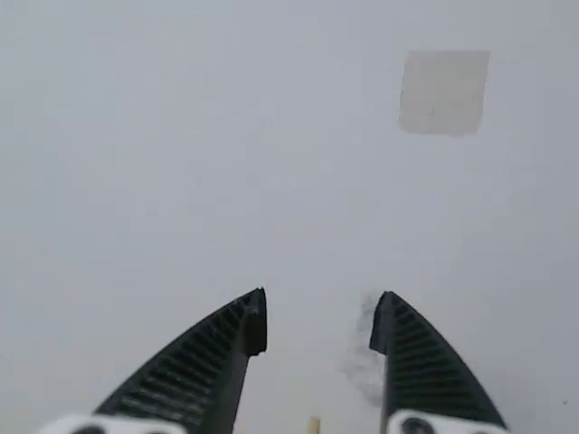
How far does the pale wall located at (182, 136) lie from the point of view of this shot (centimeters)?
34.7 centimeters

In this picture, how far from the camera is the spot at (547, 278) (centimeters)?
30.4 centimeters

From this vantage point, how far off is the spot at (297, 288) (centimeters)?
35.9 centimeters

Let me know the depth of the spot at (389, 18). (in centimeters)
29.2 centimeters

Estimate the camera's range to the spot at (372, 149). (in centimeters)
31.6 centimeters

Estimate the distance from the camera to the spot at (16, 205). (in centimeters)
40.2 centimeters

